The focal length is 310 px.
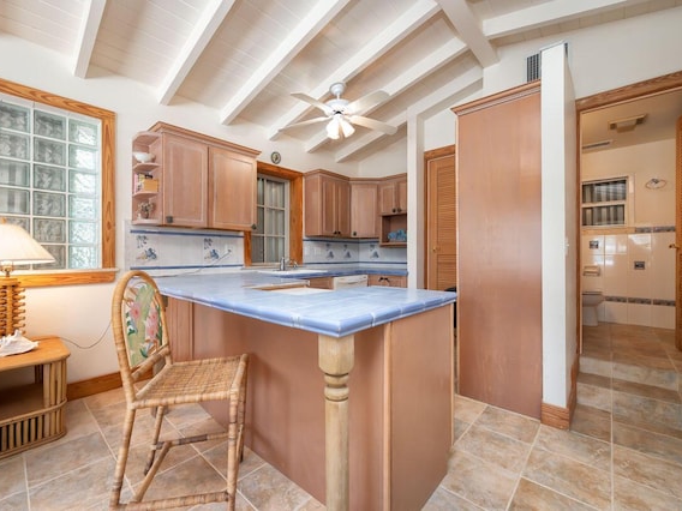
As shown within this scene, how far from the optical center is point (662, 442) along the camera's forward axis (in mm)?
1843

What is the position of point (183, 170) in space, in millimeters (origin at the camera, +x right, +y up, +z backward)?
(-1361, 727, -2604)

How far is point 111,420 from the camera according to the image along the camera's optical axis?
2035 mm

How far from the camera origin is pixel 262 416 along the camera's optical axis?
5.45 feet

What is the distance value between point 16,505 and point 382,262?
14.3ft

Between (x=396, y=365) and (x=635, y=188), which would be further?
(x=635, y=188)

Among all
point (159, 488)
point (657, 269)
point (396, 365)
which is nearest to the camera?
point (396, 365)

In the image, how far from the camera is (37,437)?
1.74 meters

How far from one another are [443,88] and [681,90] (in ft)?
6.38

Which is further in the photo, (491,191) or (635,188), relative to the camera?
(635,188)

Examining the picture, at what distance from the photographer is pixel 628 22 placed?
244cm

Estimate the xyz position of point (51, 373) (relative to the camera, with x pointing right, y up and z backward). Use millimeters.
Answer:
(-1727, -703, -1771)

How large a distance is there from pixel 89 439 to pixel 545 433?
2781mm

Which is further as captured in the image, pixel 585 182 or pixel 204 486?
pixel 585 182

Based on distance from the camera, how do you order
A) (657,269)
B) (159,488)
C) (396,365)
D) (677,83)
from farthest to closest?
(657,269)
(677,83)
(159,488)
(396,365)

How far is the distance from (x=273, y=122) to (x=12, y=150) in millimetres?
2314

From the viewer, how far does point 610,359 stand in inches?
99.8

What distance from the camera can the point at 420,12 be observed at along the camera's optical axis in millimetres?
2412

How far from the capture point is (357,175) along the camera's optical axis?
5.13 meters

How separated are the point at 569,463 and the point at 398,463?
1132mm

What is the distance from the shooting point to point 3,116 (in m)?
2.09

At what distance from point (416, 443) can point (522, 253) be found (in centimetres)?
150

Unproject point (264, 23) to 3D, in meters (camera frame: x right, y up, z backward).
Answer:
(-0.59, 1.78, -2.35)
